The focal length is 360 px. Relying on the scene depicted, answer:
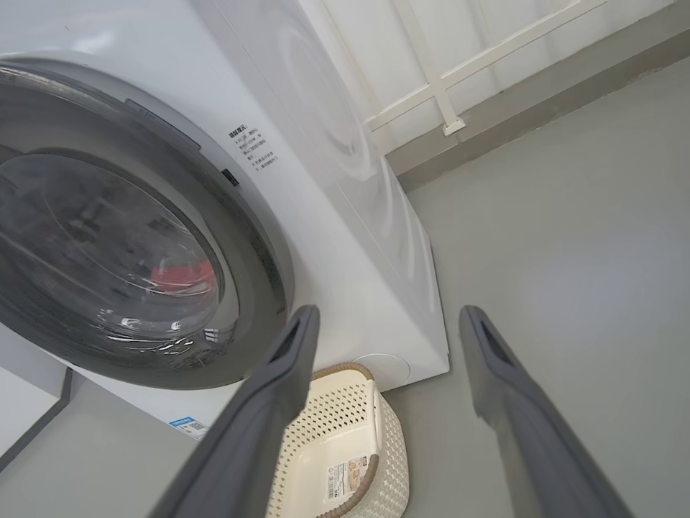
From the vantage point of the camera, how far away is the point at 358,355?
0.57 meters

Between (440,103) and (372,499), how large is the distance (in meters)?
1.15

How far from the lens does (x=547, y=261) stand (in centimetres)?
66.2

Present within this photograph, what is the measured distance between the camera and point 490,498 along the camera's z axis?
0.44m

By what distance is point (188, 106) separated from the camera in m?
0.36

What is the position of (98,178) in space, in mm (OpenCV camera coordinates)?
(-292, -96, 441)

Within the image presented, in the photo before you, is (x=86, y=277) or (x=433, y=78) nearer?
(x=86, y=277)

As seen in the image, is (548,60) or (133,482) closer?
(133,482)

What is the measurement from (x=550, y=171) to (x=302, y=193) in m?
0.74

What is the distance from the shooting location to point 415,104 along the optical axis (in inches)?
46.25

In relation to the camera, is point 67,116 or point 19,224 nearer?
point 67,116

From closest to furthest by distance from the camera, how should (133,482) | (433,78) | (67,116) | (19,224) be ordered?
(67,116), (19,224), (133,482), (433,78)

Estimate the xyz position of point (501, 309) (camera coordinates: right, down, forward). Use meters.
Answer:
(0.296, 0.098, 0.645)

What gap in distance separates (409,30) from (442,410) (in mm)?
1064

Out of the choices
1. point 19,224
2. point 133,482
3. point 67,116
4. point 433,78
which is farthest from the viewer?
point 433,78

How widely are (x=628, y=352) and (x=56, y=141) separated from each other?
2.436 feet

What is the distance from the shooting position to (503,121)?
41.95 inches

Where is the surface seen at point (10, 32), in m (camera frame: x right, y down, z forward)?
(-0.313, -0.212, 0.340)

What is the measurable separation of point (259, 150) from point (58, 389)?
1.86 metres

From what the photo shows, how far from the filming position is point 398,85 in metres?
1.18

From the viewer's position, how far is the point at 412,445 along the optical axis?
0.56m

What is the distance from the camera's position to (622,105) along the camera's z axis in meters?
0.87

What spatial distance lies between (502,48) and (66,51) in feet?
3.81
